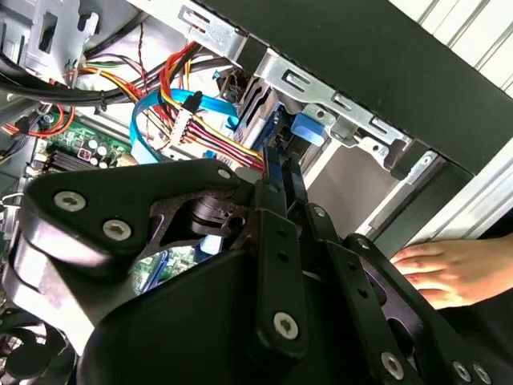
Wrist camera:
For a two-finger grasp, how wide is the disk near 309,129, in inches? Answer in JSON.
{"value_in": 0.4}
How much distance separates the camera from the disk near 309,129, in inches? Answer in JSON.
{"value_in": 6.0}
What's the real length of the disk near 309,129, longest dimension, in inches? Answer in JSON.
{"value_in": 0.7}
